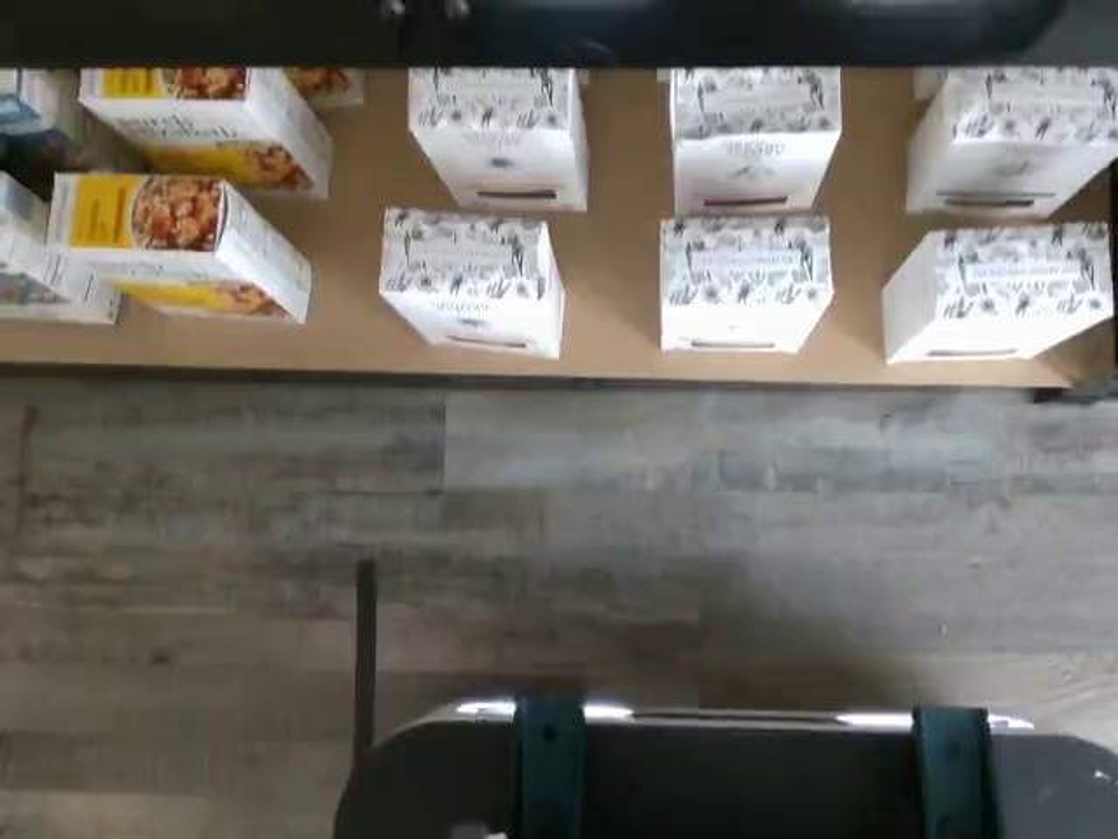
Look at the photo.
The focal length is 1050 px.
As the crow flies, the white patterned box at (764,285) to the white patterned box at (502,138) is 0.236 m.
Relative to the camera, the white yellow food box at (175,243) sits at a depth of 0.779 m.
